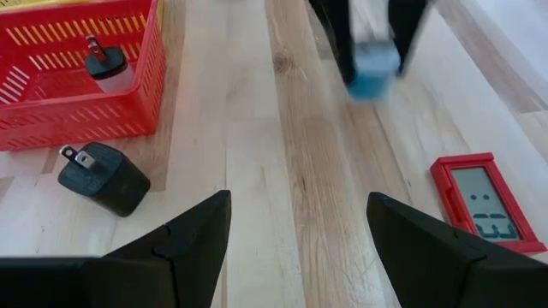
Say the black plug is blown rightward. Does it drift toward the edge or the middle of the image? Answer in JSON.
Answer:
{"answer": "the middle"}
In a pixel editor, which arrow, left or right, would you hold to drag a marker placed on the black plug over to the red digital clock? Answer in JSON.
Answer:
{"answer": "right"}
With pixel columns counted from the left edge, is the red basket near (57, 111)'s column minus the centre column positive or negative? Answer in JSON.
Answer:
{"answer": "negative"}
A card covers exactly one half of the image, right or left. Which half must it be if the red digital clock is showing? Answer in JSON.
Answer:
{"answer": "left"}
